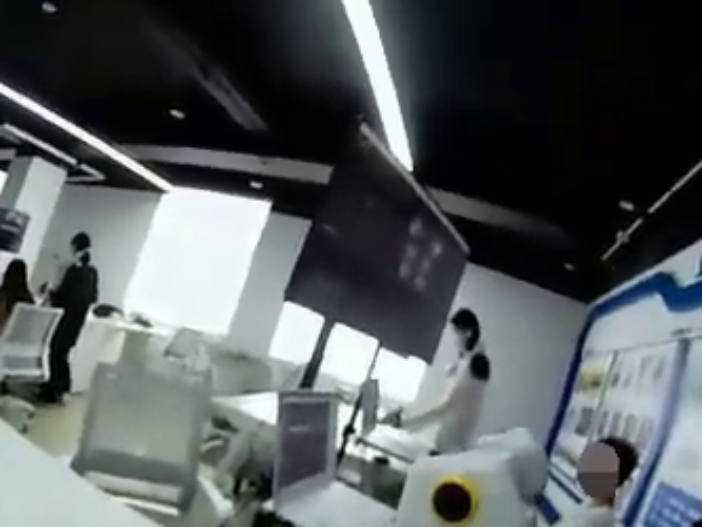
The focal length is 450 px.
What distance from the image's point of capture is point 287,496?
0.827 m

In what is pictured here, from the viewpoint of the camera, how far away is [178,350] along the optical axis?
417.8cm

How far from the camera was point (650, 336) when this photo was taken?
2.457m

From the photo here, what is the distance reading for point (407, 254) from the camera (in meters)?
0.984

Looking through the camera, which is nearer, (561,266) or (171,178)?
(561,266)

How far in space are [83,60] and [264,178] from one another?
231.3 centimetres

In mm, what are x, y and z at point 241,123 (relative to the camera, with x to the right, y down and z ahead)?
(-955, -1306, 3835)

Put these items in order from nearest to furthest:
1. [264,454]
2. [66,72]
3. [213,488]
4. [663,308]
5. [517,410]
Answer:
[213,488] < [264,454] < [663,308] < [66,72] < [517,410]

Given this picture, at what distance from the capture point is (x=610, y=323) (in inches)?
134.16

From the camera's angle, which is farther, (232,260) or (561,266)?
(232,260)

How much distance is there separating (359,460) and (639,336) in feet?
7.164

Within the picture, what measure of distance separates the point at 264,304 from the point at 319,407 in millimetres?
4163

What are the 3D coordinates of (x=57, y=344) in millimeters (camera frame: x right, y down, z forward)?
(-2281, 507, 2908)

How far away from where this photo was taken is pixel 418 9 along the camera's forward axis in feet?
6.617

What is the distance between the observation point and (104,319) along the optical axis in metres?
3.849

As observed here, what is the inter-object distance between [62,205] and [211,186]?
8.169ft

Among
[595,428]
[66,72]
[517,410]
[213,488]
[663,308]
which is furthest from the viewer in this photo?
[517,410]

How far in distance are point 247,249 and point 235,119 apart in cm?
188.8

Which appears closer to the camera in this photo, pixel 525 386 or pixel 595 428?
pixel 595 428

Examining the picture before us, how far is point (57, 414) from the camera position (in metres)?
2.838

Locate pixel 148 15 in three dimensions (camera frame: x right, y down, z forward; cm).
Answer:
(-126.0, -172.9, 241.0)

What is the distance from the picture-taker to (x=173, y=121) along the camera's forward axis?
410.1cm

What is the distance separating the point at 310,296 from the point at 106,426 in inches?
41.22
